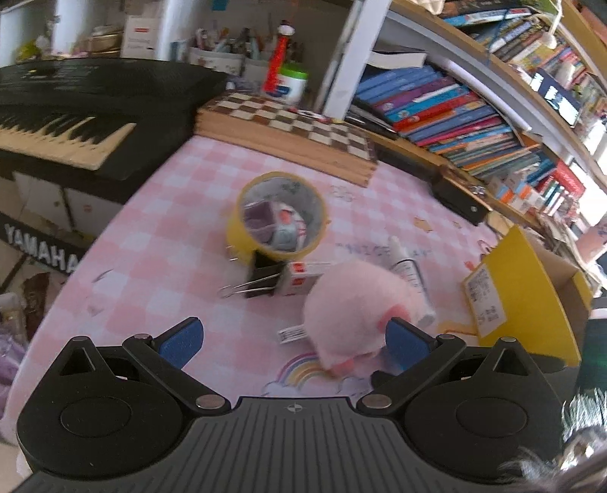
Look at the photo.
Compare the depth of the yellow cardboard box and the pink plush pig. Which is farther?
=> The yellow cardboard box.
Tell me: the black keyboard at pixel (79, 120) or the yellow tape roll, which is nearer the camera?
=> The yellow tape roll.
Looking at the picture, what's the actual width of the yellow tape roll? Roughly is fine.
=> 91 millimetres.
